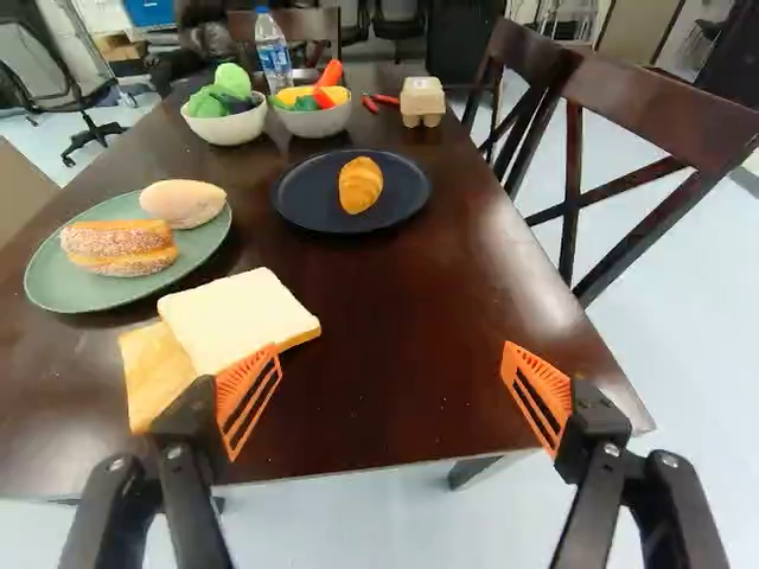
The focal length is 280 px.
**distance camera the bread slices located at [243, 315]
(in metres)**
0.273 m.

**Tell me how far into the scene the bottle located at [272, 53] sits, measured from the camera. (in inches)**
21.0 in.

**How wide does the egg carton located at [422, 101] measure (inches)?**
3.8 in.

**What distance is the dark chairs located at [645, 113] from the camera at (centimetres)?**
40.0 cm.

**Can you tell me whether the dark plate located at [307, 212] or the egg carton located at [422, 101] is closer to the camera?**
The dark plate.

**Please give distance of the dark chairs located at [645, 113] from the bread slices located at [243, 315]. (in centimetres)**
60.7 cm.

